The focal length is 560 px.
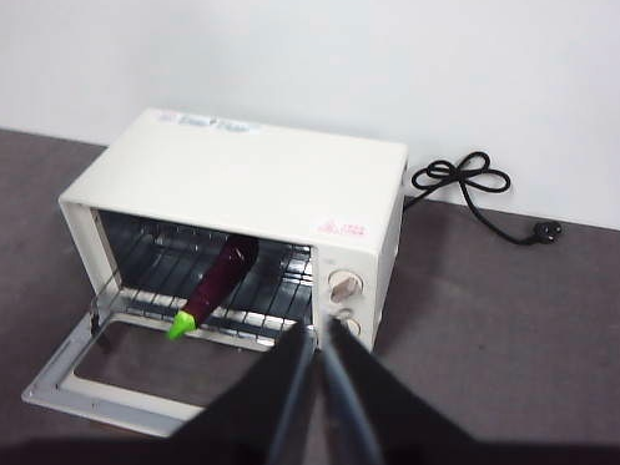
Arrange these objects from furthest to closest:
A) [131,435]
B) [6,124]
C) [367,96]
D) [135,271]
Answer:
[6,124] > [367,96] > [135,271] > [131,435]

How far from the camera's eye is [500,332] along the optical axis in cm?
73.1

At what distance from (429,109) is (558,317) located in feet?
1.13

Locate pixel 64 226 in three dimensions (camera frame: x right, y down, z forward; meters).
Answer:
(-0.378, -0.010, 0.876)

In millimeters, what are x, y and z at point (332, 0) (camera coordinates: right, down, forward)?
(31, -322, 774)

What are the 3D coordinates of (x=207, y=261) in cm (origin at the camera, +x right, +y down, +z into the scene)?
(-13.9, 3.9, 76.7)

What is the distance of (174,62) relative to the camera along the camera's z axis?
0.91m

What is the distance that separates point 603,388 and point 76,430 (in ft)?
1.99

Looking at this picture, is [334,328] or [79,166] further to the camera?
[79,166]

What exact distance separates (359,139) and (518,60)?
0.25 metres

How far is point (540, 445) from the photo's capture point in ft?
0.19

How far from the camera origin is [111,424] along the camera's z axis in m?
0.63

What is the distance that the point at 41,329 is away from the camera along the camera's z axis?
73.0 cm

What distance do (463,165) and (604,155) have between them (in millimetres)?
197

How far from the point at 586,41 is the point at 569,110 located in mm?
98

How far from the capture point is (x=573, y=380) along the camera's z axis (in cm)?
67.7

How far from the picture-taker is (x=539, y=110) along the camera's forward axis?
0.79 meters

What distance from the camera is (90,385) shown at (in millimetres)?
629

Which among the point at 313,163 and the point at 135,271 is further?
the point at 135,271

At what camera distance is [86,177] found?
2.102 feet

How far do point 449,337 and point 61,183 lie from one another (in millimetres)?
677

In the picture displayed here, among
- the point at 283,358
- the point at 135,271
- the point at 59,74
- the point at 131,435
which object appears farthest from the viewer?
the point at 59,74

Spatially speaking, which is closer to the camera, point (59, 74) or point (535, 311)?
point (535, 311)
